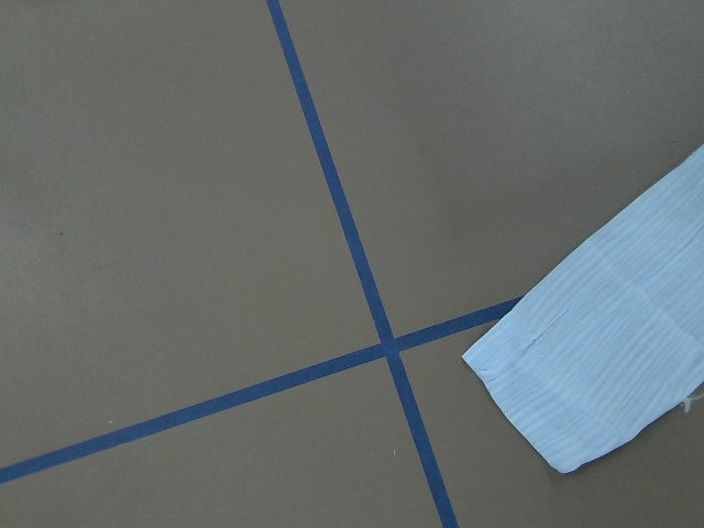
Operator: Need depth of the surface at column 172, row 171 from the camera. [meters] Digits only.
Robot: 0.393
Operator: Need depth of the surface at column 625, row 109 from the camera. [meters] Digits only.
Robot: 0.393
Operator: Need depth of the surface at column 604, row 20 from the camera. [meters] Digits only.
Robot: 0.411
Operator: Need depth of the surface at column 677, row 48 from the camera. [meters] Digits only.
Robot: 0.403
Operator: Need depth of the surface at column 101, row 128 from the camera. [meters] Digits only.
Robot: 0.403
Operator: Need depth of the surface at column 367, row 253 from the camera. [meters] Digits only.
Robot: 0.374
